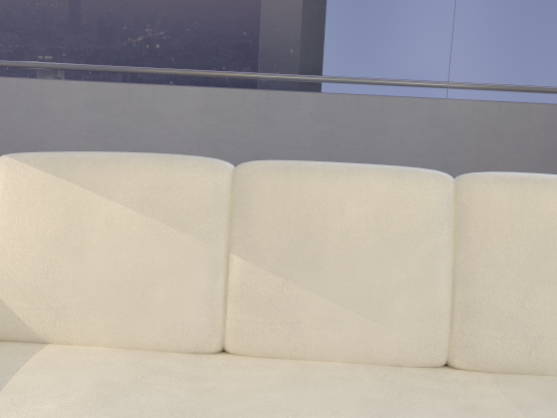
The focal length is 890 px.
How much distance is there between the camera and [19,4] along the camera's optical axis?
9.26m

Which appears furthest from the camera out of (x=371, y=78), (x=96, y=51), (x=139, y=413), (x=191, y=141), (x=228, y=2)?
(x=228, y=2)

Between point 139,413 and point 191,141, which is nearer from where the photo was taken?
point 139,413

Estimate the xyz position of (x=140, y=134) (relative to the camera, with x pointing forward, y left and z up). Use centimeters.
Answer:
(591, 92, 49)

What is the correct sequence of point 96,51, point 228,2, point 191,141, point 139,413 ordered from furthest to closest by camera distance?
point 228,2
point 96,51
point 191,141
point 139,413

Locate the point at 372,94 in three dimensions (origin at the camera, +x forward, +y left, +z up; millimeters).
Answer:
(4713, -493, 601)

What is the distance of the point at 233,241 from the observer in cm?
228

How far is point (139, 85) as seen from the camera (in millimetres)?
5847

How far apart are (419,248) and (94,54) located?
26.9ft

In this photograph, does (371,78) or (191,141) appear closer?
(371,78)

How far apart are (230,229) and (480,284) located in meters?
0.65

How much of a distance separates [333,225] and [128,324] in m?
0.58

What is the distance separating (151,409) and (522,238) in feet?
3.33

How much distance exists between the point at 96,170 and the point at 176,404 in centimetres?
68

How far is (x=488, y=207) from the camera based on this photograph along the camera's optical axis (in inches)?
89.5

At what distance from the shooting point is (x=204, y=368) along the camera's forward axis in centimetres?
217

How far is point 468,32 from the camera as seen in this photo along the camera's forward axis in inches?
182

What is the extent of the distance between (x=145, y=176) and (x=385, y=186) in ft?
2.02

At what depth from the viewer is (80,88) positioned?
5.87 metres

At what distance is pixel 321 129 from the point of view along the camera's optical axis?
476 centimetres

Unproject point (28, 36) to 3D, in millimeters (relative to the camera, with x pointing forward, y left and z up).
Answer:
(9388, 2645, 1822)

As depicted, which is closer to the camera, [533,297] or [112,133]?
[533,297]

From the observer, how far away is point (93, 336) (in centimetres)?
225
